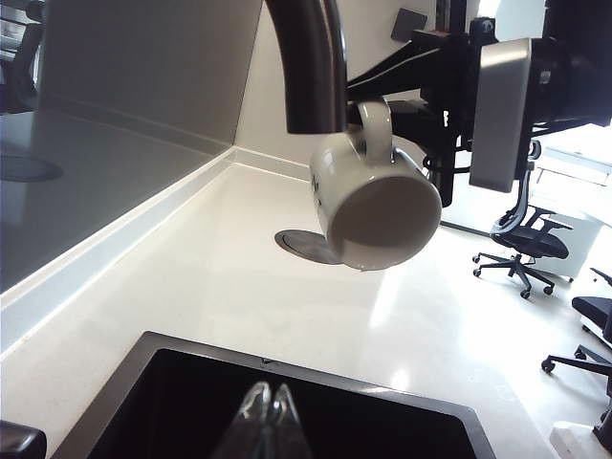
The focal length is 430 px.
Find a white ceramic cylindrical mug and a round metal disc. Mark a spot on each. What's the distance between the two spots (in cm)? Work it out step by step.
White ceramic cylindrical mug: at (379, 207), depth ≈ 31.9 cm
Round metal disc: at (307, 244), depth ≈ 90.2 cm
Offset across the image ≈ 7.7 cm
Depth offset = 90.2 - 31.9 = 58.3 cm
Total distance = √(offset across the image² + depth offset²) = √(7.7² + 58.3²) = 58.8 cm
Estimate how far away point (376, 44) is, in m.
1.291
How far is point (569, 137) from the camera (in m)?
4.191
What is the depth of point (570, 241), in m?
3.466
